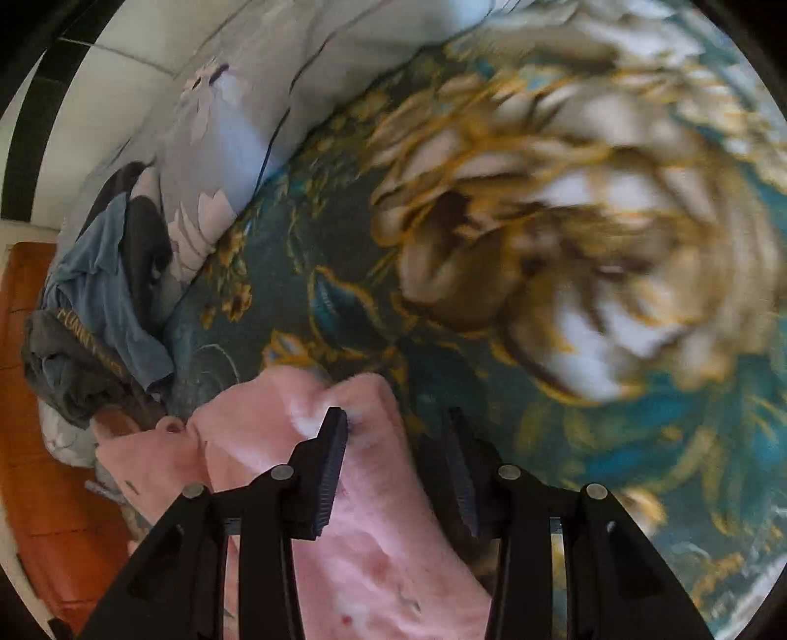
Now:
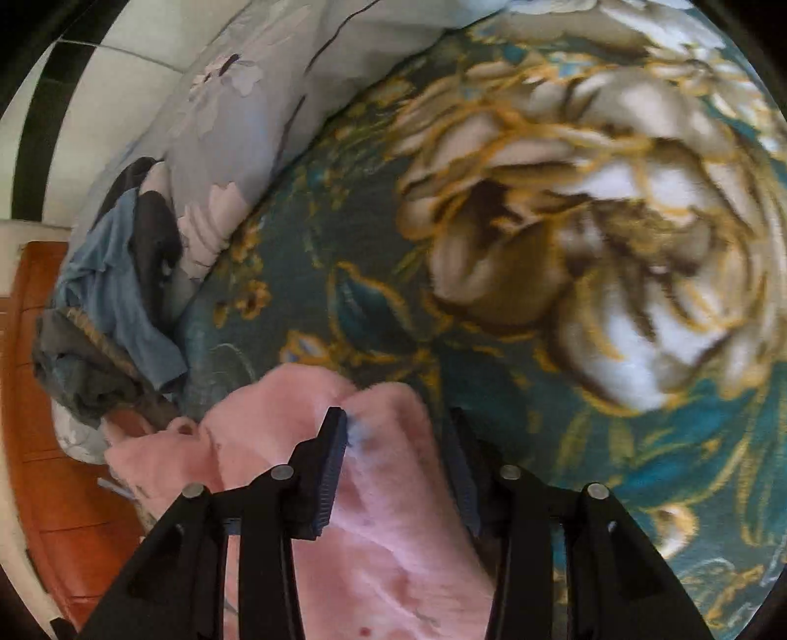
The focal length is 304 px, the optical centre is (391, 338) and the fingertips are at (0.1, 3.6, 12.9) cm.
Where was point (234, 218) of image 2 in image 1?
[221, 224]
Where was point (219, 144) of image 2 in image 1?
[208, 152]
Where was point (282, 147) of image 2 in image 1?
[267, 158]
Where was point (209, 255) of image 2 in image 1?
[197, 259]
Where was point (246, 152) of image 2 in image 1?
[234, 161]
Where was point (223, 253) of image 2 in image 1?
[209, 257]
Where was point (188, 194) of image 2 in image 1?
[178, 200]
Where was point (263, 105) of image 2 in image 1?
[250, 116]
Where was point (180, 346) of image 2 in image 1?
[168, 347]
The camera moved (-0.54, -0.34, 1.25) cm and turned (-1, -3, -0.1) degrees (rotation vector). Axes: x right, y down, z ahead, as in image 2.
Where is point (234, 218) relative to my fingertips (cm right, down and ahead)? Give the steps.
Same point in image 1: (221, 224)
Lens distortion: too large to triangulate
Estimated depth ≈ 18.9 cm
Right of the camera ≈ -11.5 cm
Down from the camera ≈ -8.8 cm
From the fingertips = (right, down, depth) - fingertips = (-11.5, -8.8, 18.9) - (0.1, 3.6, 12.9) = (-11.6, -12.4, 6.0) cm
Between the fingers? no
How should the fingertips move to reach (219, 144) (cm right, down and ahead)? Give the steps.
Same point in image 1: (208, 152)
Lens distortion: too large to triangulate
Estimated depth ≈ 16.0 cm
Right of the camera ≈ -12.5 cm
Down from the camera ≈ -14.1 cm
From the fingertips = (right, down, depth) - fingertips = (-12.5, -14.1, 16.0) - (0.1, 3.6, 12.9) = (-12.6, -17.7, 3.1) cm
Between the fingers? no
